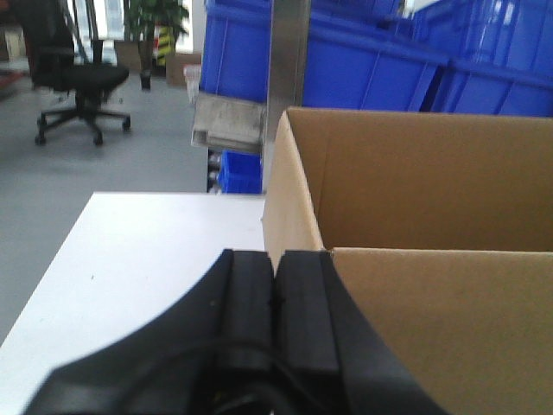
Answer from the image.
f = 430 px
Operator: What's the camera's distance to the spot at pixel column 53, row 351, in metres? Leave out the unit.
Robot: 0.490
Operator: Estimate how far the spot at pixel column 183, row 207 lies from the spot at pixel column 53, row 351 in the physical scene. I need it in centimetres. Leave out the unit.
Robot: 35.8
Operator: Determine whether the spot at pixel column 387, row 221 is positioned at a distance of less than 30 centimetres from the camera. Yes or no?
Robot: no
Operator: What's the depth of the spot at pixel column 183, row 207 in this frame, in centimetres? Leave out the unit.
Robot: 80.3
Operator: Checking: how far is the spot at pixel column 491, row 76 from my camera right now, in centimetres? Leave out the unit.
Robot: 82.7
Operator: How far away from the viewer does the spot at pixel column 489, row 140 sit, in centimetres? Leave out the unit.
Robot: 49.3
